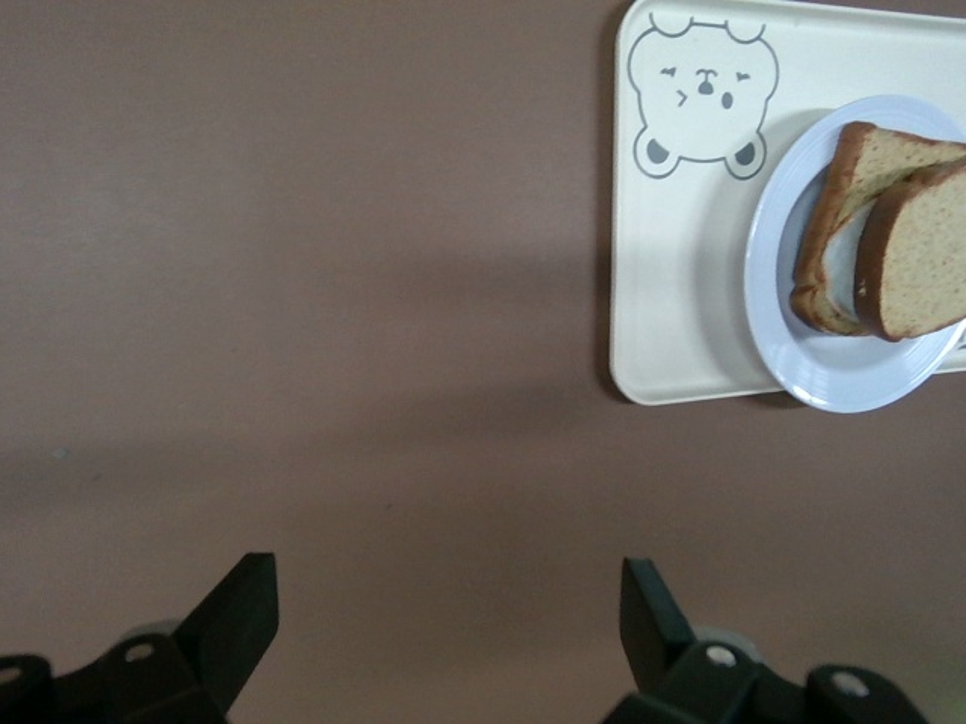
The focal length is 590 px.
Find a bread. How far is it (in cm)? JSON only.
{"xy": [910, 260], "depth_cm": 37.4}
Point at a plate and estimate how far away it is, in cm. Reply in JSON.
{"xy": [833, 373], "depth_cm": 43.9}
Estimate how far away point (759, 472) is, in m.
0.468
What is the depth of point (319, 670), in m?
0.395
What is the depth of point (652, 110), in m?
0.384
